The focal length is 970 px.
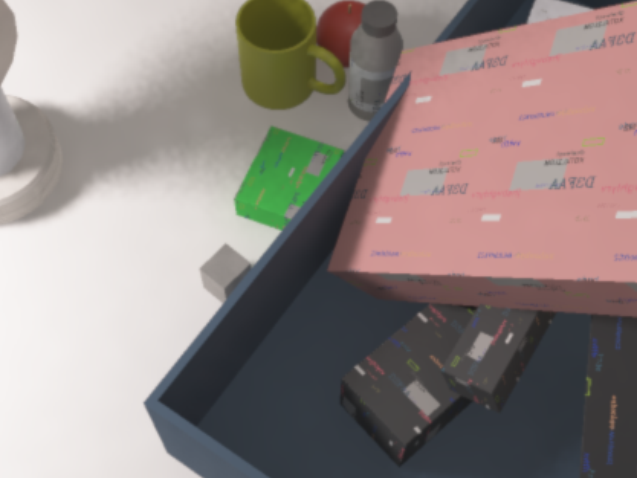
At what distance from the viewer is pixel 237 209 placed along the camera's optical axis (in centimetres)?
85.0

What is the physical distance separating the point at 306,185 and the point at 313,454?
0.231 metres

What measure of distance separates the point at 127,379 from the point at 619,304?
1.300ft

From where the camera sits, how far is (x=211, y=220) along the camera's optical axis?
33.75 inches

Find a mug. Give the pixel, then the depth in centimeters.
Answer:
(287, 67), 86.3 centimeters

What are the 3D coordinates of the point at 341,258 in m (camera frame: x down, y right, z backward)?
(0.015, 0.017, -0.748)

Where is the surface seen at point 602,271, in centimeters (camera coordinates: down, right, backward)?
(1.9, 16.6, -56.9)

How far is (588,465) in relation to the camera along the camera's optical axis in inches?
25.17

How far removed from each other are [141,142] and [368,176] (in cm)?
24.4

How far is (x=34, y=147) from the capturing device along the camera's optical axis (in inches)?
33.53

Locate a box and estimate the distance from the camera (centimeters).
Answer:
(283, 177), 84.4 centimeters

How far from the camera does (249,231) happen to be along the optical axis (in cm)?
85.2

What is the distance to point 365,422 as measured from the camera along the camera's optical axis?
74.3 centimetres

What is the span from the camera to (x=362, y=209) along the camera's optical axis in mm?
755

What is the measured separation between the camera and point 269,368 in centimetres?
78.7
